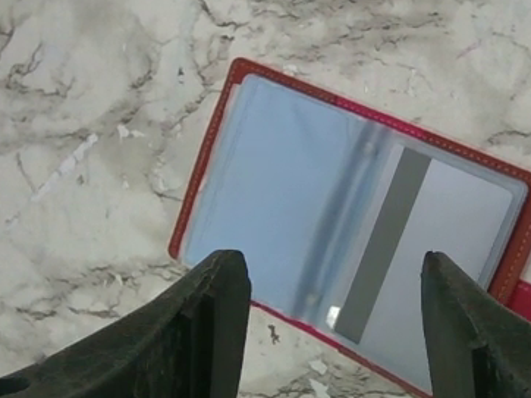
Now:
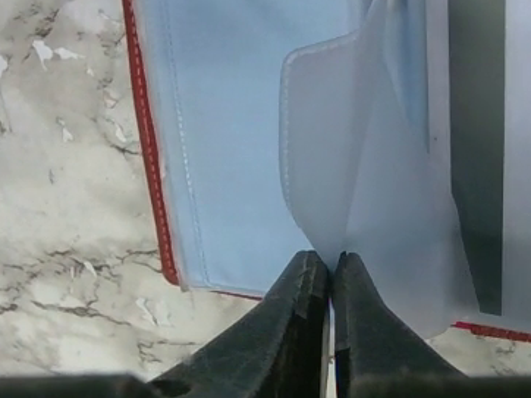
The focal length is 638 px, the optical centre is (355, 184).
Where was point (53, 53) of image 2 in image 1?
[129, 133]
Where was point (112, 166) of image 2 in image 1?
[151, 206]
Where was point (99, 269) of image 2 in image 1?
[125, 280]
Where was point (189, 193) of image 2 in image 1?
[200, 218]
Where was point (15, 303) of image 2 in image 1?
[55, 310]
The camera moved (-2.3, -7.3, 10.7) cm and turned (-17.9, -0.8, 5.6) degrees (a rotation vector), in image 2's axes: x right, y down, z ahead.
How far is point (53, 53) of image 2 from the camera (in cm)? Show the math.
In image 1: (129, 133)
Lens distortion: small
Corrected for the turn = (129, 133) rotated by (17.9, 0.8, -5.6) degrees = (109, -54)
Disparity in y = -54 - 53 = -107 px
Pixels from centre = -54 - 184 = -238 px
Depth = (focal length * move down - pixels from centre * move ahead) / disparity = (638 * (-7.3) - (-238) * 10.7) / (-107) = (-4657.4 - (-2546.6)) / (-107) = -2110.8 / (-107) = 19.7 cm
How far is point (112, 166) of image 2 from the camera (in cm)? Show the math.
In image 1: (151, 206)
Lens distortion: small
Corrected for the turn = (151, 206) rotated by (17.9, 0.8, -5.6) degrees = (147, 23)
Disparity in y = 23 - 166 = -143 px
Pixels from centre = 23 - 184 = -161 px
Depth = (focal length * move down - pixels from centre * move ahead) / disparity = (638 * (-7.3) - (-161) * 10.7) / (-143) = (-4657.4 - (-1722.7)) / (-143) = -2934.7 / (-143) = 20.5 cm
